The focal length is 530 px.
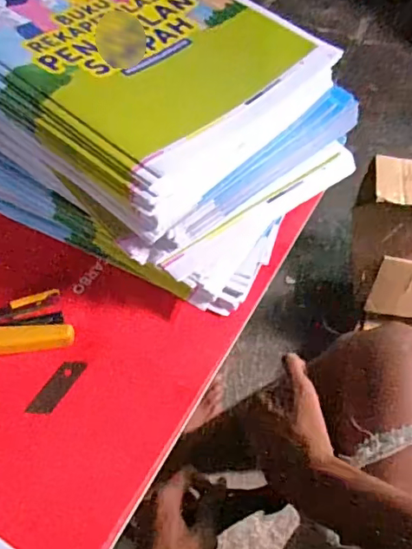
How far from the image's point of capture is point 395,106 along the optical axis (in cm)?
235.4

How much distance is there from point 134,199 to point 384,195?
3.295 ft

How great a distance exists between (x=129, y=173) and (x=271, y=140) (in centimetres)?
13.8

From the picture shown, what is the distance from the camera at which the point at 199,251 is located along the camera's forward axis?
0.414 metres

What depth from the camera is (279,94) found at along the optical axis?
0.440 m

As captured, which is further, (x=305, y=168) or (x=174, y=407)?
(x=305, y=168)

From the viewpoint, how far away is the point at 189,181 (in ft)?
1.243

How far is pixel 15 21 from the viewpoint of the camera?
451mm

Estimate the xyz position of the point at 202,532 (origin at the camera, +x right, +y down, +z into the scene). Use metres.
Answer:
(-0.003, 0.218, 0.446)

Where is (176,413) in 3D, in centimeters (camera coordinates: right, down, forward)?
(-2.3, 10.8, 41.2)

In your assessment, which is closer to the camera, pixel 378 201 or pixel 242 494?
pixel 242 494

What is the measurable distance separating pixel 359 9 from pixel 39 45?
2.398 m

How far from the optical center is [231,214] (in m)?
0.426

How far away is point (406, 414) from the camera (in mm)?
462

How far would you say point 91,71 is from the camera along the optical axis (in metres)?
0.419

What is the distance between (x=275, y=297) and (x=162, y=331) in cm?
104.2

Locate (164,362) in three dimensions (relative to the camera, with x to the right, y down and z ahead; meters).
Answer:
(-0.034, 0.071, 0.423)

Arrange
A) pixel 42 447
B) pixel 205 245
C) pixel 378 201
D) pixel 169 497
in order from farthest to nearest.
pixel 378 201 > pixel 169 497 > pixel 205 245 > pixel 42 447

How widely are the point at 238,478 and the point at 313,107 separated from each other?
1.153 ft

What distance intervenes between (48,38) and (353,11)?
238.2cm

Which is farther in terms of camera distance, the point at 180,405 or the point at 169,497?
the point at 169,497

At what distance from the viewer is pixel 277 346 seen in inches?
53.81

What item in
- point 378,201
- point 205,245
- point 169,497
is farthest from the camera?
point 378,201
